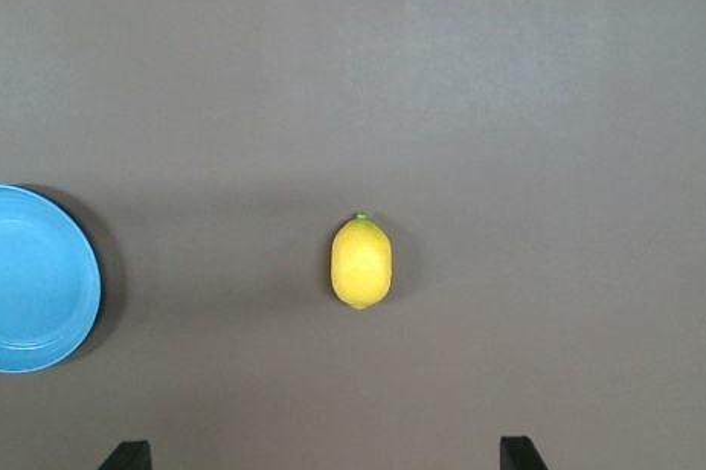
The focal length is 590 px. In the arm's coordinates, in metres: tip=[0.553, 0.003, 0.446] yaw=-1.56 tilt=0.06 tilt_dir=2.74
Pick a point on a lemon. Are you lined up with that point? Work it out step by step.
Lemon: at (360, 244)
Where the gripper would land: (362, 216)
Offset right in the picture: about -0.001 m
Offset up in the picture: about -0.023 m
Picture right, in the arm's axes = (cos(yaw), sin(yaw)) = (cos(-1.56), sin(-1.56)) = (0.011, -1.000)
Picture up, in the arm's axes = (-sin(yaw), cos(yaw)) = (1.000, 0.011)
Move = offset right * picture right + offset up * picture up = -0.001 * (0.011, -1.000) + (-0.023) * (1.000, 0.011) = (-0.023, 0.001) m
Goal = tip + move = (0.553, 0.003) + (-0.023, 0.001) = (0.530, 0.004) m
Distance to move = sqrt((-0.023)^2 + 0.001^2) = 0.023 m
Lined up (within 0.02 m)? 0.023 >= 0.02, so no
